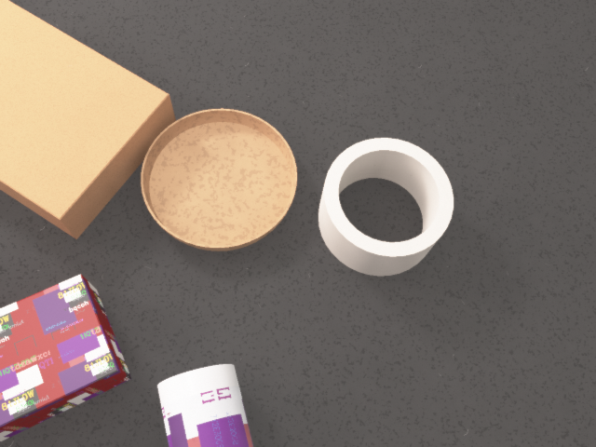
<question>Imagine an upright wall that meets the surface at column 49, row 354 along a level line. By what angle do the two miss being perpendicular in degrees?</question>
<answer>0 degrees</answer>
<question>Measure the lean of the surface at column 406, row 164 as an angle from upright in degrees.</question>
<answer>0 degrees</answer>
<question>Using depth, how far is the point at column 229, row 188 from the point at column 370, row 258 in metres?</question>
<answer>0.131 m</answer>
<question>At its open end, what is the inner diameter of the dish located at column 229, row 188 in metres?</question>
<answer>0.121 m</answer>
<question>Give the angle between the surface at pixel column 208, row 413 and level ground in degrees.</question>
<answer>9 degrees</answer>
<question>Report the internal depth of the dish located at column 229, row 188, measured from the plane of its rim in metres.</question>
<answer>0.014 m</answer>
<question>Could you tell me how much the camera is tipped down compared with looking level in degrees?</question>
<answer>68 degrees</answer>
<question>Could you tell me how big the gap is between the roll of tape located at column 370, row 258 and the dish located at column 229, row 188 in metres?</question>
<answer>0.021 m</answer>
